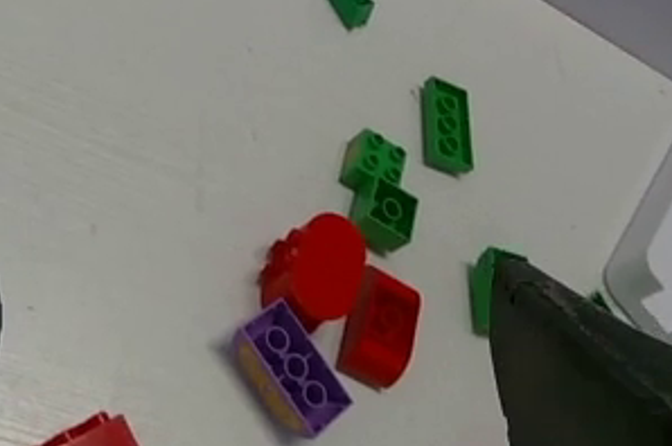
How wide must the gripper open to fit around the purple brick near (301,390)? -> About 3.7 centimetres.
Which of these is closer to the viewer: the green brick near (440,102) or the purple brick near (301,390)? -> The purple brick.
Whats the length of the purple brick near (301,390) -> About 6.3 centimetres.
